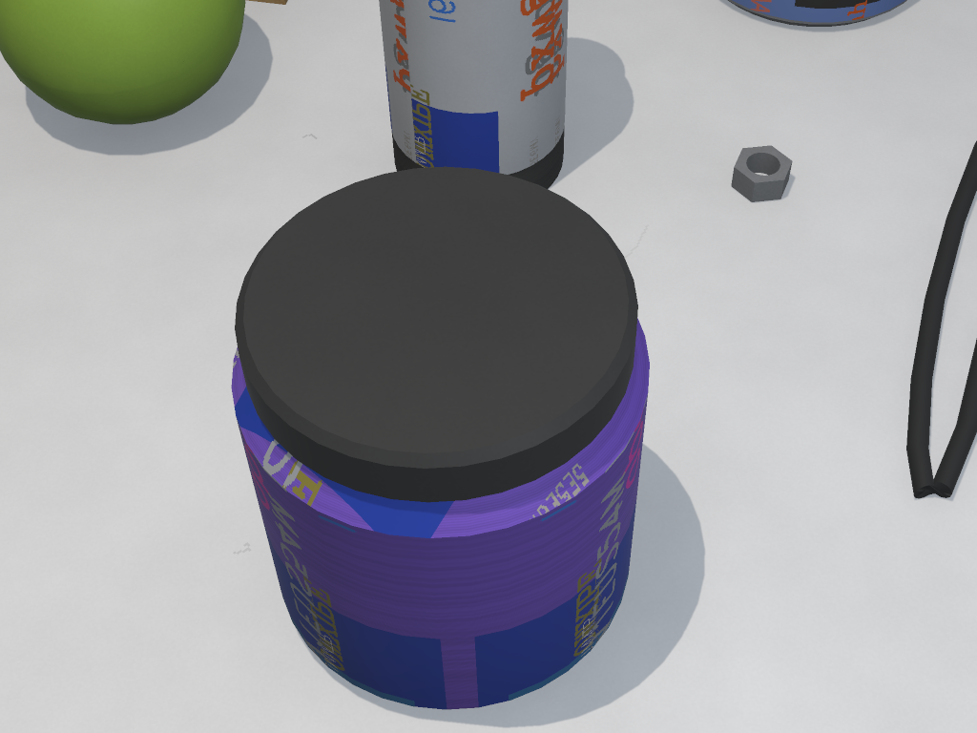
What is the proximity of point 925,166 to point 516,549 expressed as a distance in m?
0.24

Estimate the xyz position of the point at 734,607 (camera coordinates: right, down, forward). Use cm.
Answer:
(6.1, 6.0, 34.9)

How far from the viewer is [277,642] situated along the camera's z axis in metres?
0.34

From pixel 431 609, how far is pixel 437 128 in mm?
172

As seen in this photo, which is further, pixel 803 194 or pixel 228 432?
pixel 803 194

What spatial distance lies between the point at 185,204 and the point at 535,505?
21.5cm

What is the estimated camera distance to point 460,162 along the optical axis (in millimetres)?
423

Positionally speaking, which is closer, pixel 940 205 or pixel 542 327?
pixel 542 327

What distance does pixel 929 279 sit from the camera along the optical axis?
417 millimetres

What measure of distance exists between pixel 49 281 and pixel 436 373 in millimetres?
198

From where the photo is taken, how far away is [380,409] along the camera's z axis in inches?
10.43

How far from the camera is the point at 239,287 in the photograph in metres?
0.42

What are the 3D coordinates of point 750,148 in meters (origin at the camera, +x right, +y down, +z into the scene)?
(0.082, -0.068, 0.443)

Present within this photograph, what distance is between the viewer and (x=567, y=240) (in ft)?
0.96

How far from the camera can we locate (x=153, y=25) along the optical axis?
0.42m

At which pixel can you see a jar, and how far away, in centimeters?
(444, 430), 26.1 centimeters

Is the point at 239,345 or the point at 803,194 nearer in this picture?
the point at 239,345

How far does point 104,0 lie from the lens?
414 millimetres
